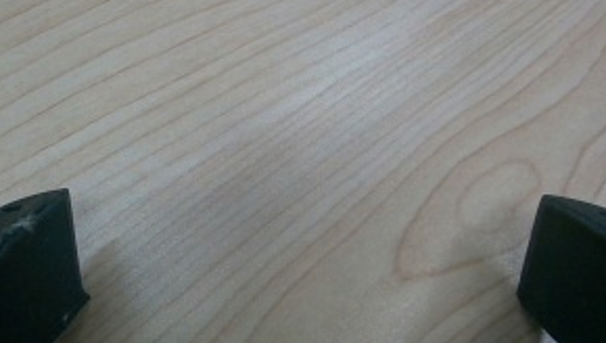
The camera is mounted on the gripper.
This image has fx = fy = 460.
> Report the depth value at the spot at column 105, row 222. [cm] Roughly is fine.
10
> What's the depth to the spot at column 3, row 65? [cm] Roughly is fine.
12
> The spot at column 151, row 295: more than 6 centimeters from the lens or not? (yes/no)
Yes
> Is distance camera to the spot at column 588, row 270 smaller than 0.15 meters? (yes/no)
Yes
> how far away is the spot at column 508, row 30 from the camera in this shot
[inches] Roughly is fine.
5
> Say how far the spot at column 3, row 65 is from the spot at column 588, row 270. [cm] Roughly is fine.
14
